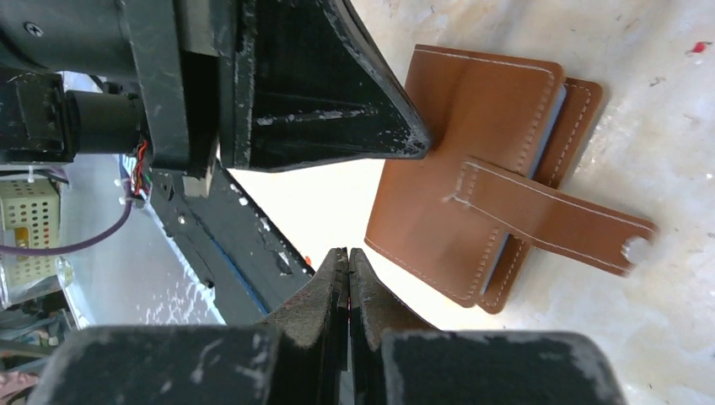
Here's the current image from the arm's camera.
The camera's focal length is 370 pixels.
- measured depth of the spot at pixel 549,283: 16 cm
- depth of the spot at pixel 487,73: 15 cm
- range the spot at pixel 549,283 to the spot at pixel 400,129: 9 cm
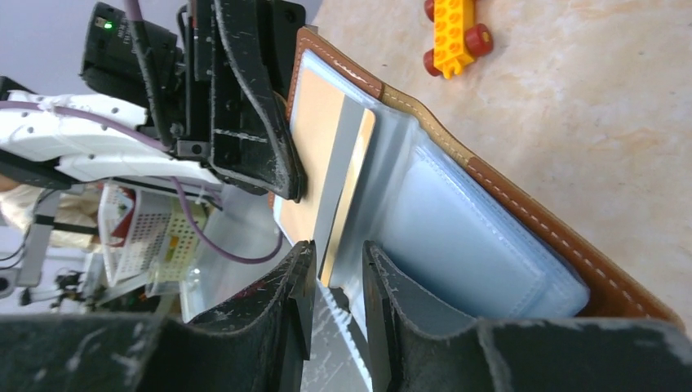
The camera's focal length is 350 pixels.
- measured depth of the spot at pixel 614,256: 22 cm
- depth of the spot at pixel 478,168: 10 cm
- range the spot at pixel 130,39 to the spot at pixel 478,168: 26 cm
